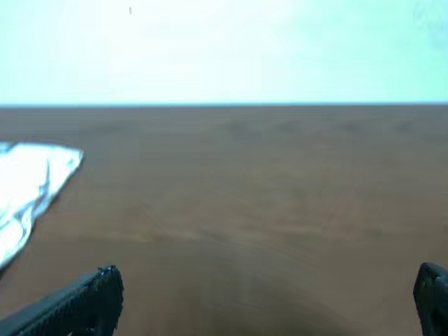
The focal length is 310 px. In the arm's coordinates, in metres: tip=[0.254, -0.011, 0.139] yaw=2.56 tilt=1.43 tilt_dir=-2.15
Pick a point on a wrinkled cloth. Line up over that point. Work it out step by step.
Wrinkled cloth: pixel (12, 174)
Spot straight below the gripper: below the image
Gap right in the image: about -0.299 m
Gap up in the image: about 0.239 m
Image right, in the arm's axes = (cos(yaw), sin(yaw)) = (cos(2.56), sin(2.56)) = (-0.836, 0.549)
Image up, in the arm's axes = (-sin(yaw), cos(yaw)) = (-0.549, -0.836)
Move = gap right * image right + gap up * image up = -0.299 * (-0.836, 0.549) + 0.239 * (-0.549, -0.836) = (0.119, -0.364) m
Target = tip + move = (0.254, -0.011) + (0.119, -0.364) = (0.373, -0.375) m
Length of the move = sqrt(0.119^2 + (-0.364)^2) = 0.383 m
Lined up already (within 0.02 m)? 0.383 >= 0.02, so no
